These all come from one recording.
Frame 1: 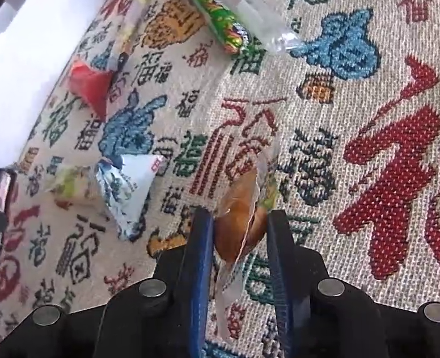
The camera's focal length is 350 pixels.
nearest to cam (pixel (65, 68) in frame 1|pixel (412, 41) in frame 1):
pixel (412, 41) in frame 1
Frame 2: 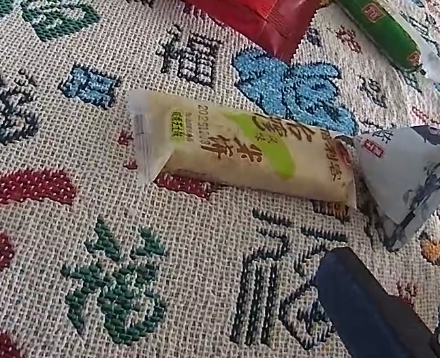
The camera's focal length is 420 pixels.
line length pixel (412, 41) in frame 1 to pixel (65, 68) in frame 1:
16 inches
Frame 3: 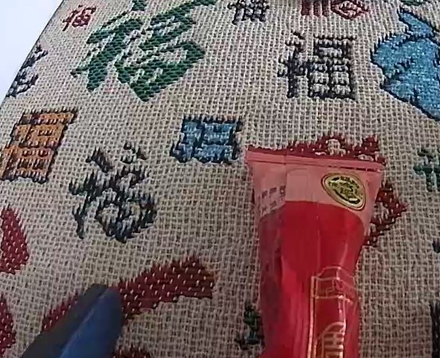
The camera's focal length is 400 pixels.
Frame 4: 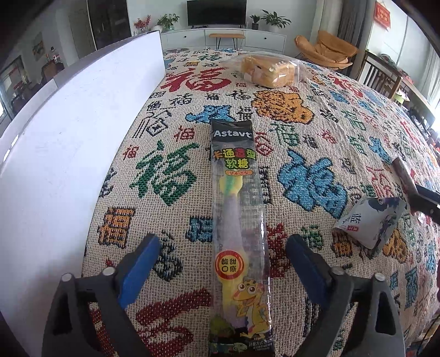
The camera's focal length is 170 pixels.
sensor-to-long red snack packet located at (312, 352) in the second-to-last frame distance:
3 inches
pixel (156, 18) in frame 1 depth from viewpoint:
13 inches
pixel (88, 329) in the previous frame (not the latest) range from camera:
4 inches
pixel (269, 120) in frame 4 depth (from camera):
7 inches
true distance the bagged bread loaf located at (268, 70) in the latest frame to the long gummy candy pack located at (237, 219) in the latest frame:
9 inches
